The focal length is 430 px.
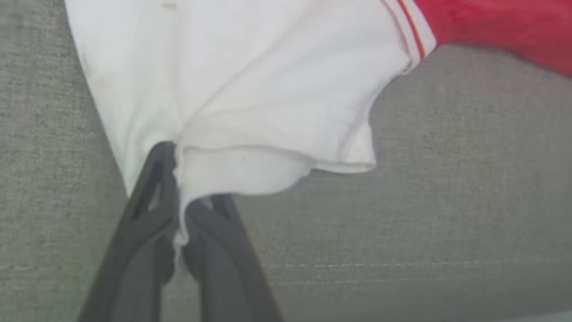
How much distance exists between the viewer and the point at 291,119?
0.152m

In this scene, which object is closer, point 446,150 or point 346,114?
point 346,114

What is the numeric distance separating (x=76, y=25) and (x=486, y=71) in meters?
0.212

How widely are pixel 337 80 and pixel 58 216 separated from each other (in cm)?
10.9

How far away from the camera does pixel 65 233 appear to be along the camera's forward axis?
0.124 m

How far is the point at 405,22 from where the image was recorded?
7.13 inches

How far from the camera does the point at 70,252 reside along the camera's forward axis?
126 mm

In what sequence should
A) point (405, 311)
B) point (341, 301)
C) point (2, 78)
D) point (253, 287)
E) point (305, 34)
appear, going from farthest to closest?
1. point (405, 311)
2. point (341, 301)
3. point (305, 34)
4. point (2, 78)
5. point (253, 287)

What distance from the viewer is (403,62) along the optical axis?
0.603ft

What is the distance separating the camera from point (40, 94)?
115mm

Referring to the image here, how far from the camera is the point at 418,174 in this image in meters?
0.217

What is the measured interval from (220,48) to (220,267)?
3.54 inches

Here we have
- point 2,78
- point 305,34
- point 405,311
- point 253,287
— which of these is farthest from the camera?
point 405,311

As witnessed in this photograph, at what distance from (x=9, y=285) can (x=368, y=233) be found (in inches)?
5.61

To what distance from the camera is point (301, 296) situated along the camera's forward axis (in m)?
0.181

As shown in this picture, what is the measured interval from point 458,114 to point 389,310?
101 millimetres

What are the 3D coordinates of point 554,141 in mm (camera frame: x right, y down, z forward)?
(152, -12, 276)

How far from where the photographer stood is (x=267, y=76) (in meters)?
0.147

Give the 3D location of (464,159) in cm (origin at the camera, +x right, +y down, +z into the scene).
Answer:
(8.7, -0.2, 23.4)

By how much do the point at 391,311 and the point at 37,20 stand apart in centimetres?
19.1

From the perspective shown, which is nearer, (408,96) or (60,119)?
(60,119)

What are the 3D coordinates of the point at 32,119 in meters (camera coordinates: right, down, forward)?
(-0.074, -0.012, 0.114)

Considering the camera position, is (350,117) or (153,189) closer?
(153,189)
